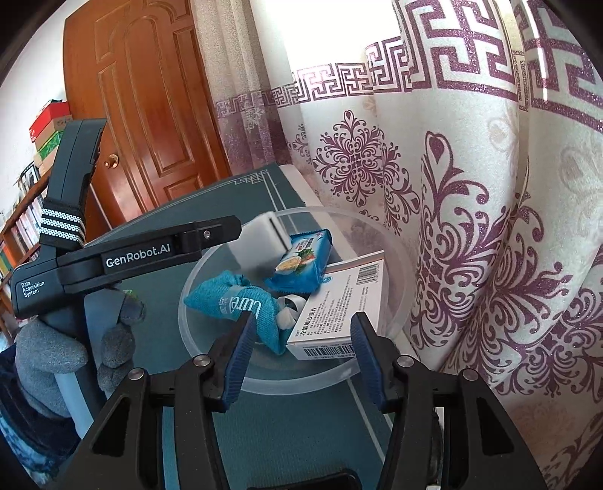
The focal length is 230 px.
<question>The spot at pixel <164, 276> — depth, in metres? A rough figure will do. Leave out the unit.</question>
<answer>0.29</answer>
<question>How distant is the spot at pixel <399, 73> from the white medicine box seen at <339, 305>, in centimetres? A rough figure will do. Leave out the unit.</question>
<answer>18</answer>
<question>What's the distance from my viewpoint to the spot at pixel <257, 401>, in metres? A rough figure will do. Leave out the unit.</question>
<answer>0.15</answer>
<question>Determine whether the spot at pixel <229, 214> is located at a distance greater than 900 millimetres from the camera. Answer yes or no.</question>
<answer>No.</answer>
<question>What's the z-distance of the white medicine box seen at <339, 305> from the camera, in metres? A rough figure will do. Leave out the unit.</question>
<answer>0.16</answer>
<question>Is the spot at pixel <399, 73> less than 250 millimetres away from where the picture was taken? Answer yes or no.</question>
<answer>Yes.</answer>
